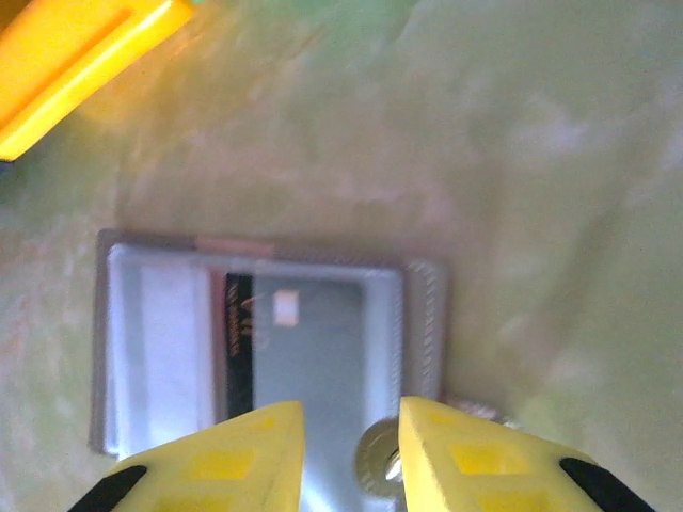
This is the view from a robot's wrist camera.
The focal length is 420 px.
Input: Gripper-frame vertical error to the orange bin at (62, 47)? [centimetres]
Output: up: 7.8 centimeters
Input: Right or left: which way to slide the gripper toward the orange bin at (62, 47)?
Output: left
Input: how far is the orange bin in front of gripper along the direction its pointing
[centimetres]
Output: about 8.5 centimeters
